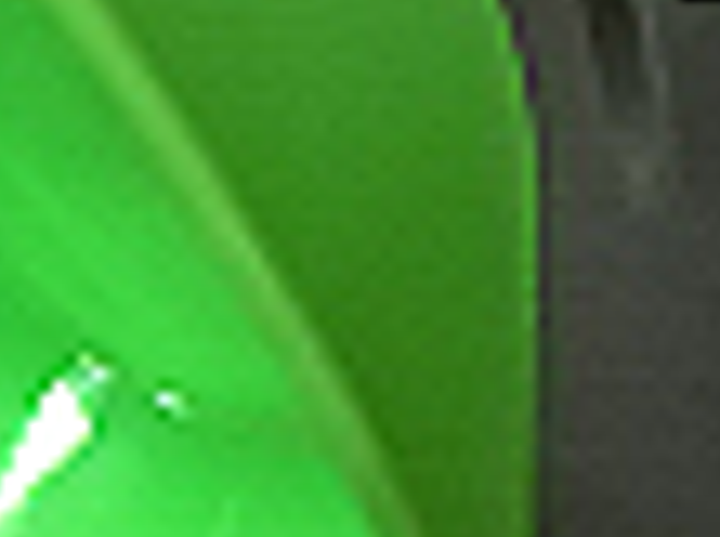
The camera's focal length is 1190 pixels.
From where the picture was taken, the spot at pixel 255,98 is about 9.0 cm away.
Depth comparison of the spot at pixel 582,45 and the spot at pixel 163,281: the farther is the spot at pixel 582,45.
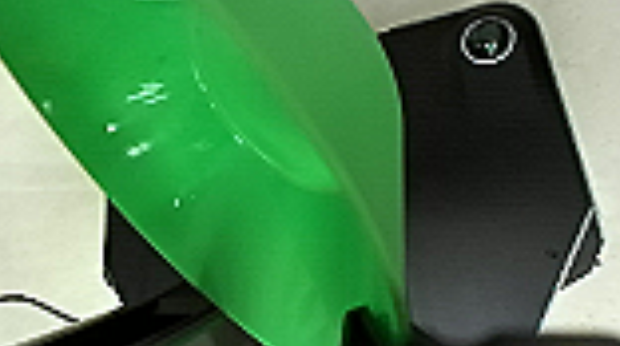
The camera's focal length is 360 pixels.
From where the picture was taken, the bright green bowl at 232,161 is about 22.1 cm away.
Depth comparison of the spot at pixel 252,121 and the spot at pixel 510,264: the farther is the spot at pixel 510,264.
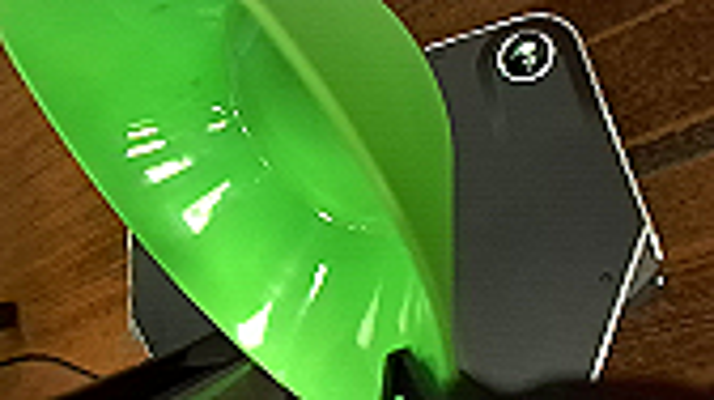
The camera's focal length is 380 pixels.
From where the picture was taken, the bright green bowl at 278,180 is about 20.1 cm away.
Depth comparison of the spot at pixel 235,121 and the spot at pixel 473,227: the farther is the spot at pixel 473,227.
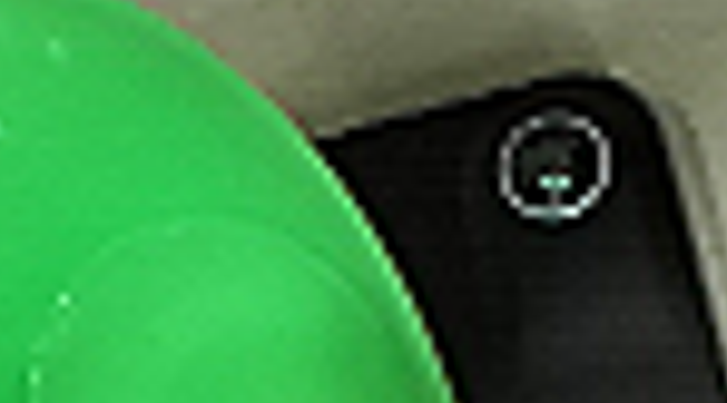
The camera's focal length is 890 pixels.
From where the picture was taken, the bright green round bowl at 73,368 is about 19.9 cm away.
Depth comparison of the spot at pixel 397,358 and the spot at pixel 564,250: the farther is the spot at pixel 564,250.
